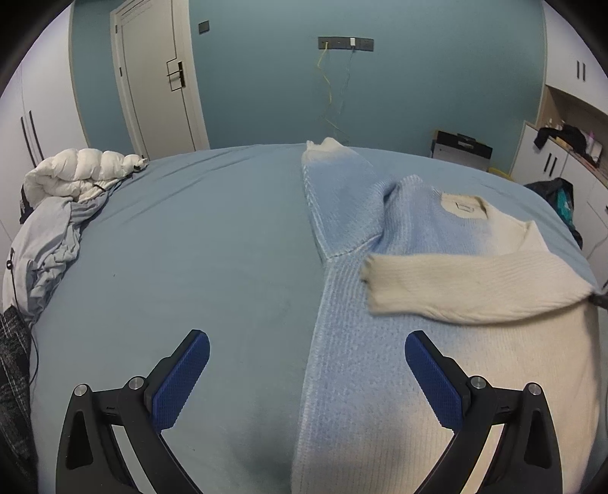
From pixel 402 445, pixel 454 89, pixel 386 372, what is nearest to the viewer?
pixel 402 445

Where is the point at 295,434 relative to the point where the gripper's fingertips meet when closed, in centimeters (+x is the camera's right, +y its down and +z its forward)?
(-1.1, 14.8, 7.0)

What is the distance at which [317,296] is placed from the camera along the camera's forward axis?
0.323m

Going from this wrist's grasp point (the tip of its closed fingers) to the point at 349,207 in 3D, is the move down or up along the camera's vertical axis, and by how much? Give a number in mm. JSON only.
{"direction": "up", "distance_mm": 137}

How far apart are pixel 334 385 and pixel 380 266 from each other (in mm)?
173

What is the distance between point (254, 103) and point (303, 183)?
4.271ft

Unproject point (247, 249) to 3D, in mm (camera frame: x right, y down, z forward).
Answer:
(-103, -21, 397)

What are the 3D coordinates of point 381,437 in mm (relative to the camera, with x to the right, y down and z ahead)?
(78, 183, 185)

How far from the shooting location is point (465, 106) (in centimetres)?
106.7

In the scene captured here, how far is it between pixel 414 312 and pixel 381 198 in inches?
8.29

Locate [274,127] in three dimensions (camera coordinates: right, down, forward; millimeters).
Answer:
(-234, -963, 1482)

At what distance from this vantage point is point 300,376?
0.814 ft

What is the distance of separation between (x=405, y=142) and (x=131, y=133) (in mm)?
2310

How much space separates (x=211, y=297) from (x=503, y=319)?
45.1 cm

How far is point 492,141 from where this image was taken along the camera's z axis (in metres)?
1.167

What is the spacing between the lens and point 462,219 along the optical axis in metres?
0.418

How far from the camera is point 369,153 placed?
66.3 centimetres

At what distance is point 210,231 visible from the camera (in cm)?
43.9

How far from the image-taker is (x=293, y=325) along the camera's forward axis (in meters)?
0.295

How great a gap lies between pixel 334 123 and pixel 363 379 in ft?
5.200

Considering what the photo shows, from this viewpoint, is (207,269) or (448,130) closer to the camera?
(207,269)

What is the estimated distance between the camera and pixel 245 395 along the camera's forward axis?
234 millimetres

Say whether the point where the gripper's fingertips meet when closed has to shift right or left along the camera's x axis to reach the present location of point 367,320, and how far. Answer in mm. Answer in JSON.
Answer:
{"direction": "right", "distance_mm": 76}

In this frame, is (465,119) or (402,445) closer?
(402,445)

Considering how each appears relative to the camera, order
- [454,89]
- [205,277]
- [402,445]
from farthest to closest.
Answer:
[454,89] > [205,277] > [402,445]

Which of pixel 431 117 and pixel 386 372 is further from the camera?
pixel 431 117

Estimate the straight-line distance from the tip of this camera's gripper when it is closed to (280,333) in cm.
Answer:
17.1
